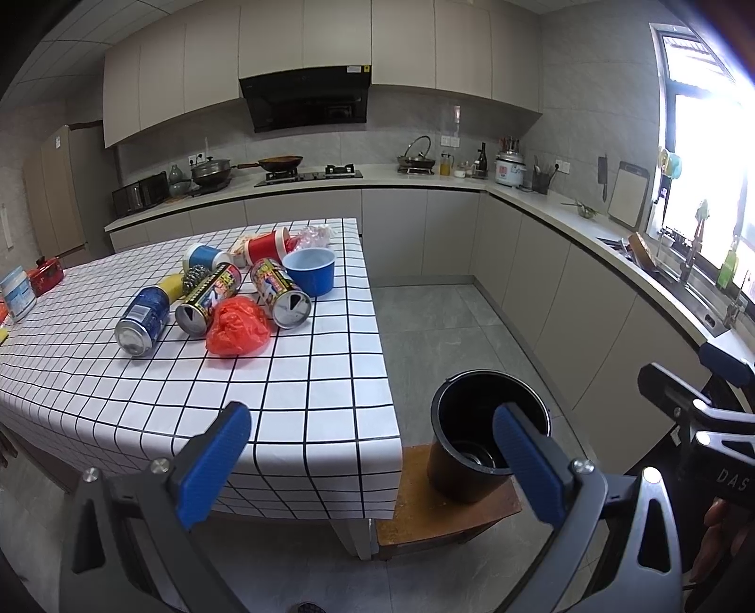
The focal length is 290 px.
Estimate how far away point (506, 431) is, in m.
0.096
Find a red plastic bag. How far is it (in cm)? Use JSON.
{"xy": [239, 328], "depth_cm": 30.2}
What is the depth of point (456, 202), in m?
1.809
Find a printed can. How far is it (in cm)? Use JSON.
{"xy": [289, 305], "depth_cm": 35.3}
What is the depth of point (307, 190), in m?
1.685
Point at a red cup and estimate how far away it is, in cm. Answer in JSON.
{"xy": [268, 245], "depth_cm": 48.8}
